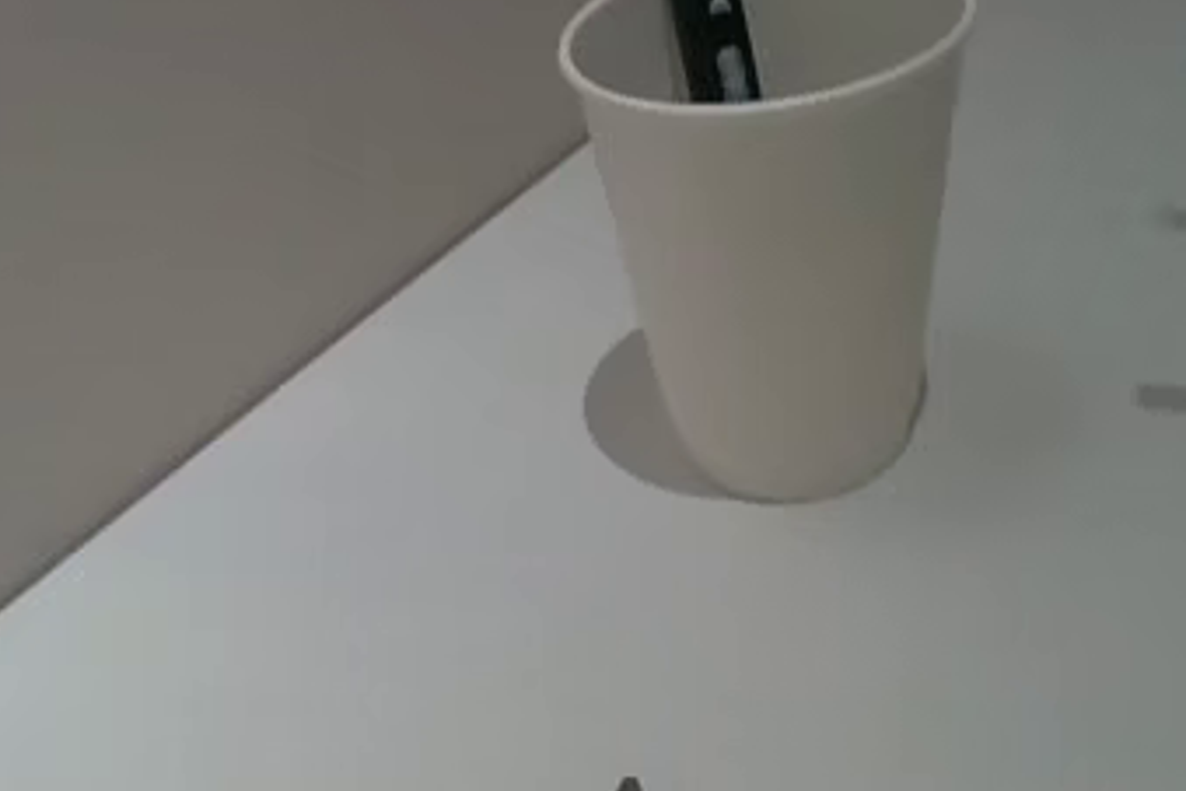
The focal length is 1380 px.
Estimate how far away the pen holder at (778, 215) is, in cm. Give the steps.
Real size ≈ 7.2 cm
Opposite edges: (627, 268), (945, 171)
Apparent size = √((945 - 627)² + (268 - 171)²) = 332 px
Distance = focal length × real size / apparent size = 1380 × 7.2 / 332 = 29.9 cm
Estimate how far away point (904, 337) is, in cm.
31.8
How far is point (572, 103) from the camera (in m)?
0.508
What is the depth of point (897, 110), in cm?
27.3
